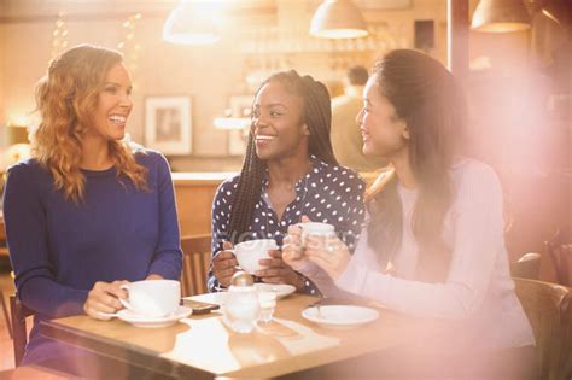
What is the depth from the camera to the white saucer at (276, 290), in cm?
232.0
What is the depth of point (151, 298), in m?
1.965
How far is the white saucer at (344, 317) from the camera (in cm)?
200.0
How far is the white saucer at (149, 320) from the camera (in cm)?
195.5
